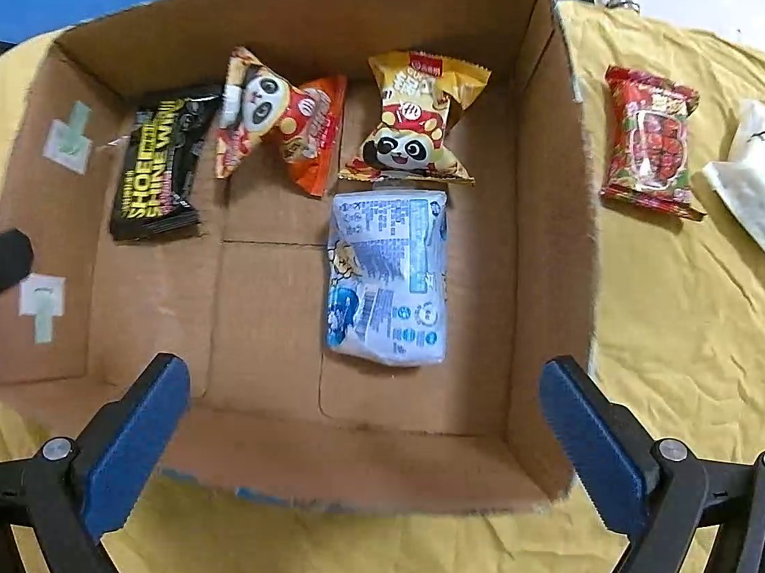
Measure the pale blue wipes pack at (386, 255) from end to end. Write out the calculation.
Physical size: about 9.3 cm
Opposite edges: (386, 365), (387, 191)
Size in the image = sqrt((387 - 386)^2 + (365 - 191)^2) = 174 px
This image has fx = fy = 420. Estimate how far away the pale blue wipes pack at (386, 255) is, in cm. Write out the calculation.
Distance from the camera = focal length * physical size / size in the image = 420 * 9.3 / 174 = 22.4 cm
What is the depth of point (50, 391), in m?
0.215
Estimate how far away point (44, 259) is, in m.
0.237
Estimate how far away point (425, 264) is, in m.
0.216
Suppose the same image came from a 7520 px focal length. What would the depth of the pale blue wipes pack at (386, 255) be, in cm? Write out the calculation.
Distance from the camera = focal length * physical size / size in the image = 7520 * 9.3 / 174 = 401.9 cm
